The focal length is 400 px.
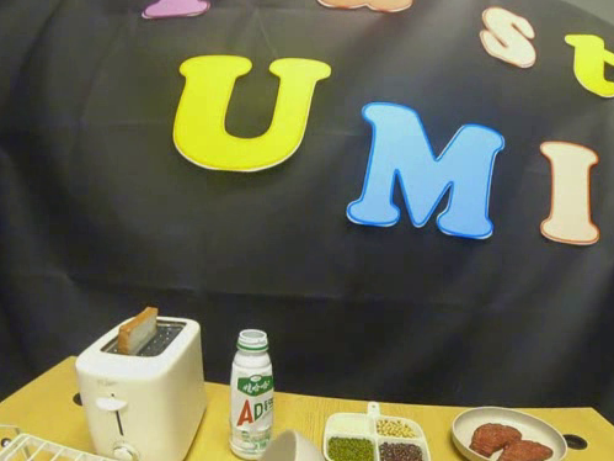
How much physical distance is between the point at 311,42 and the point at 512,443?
3.288 feet

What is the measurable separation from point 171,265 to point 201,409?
37.8cm

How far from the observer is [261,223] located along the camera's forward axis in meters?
0.823

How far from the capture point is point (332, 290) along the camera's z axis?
0.817m

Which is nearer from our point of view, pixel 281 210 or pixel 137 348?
pixel 137 348

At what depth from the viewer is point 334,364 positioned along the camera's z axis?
0.806 metres

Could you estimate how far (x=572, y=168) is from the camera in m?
0.841

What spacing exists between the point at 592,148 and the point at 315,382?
3.174ft

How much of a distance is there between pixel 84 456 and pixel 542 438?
654mm

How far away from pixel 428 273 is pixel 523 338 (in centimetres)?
29.4

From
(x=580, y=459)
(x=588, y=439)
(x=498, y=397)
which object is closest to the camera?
(x=580, y=459)

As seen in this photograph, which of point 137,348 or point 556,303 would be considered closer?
point 137,348

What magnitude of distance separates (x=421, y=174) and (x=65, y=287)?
2.720 feet

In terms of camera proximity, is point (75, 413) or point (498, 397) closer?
point (75, 413)

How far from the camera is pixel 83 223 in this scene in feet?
2.626

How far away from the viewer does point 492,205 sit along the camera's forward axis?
2.738ft

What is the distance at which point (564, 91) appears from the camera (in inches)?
34.16

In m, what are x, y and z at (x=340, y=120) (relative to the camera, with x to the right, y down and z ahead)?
(0.062, -0.276, 0.844)

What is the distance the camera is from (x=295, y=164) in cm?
83.4

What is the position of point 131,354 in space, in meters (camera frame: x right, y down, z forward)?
(-0.217, 0.154, 0.431)

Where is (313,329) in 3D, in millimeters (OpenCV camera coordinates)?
(10, 233, 810)

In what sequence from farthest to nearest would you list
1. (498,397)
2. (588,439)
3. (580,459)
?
(498,397), (588,439), (580,459)

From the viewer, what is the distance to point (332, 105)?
0.846 meters
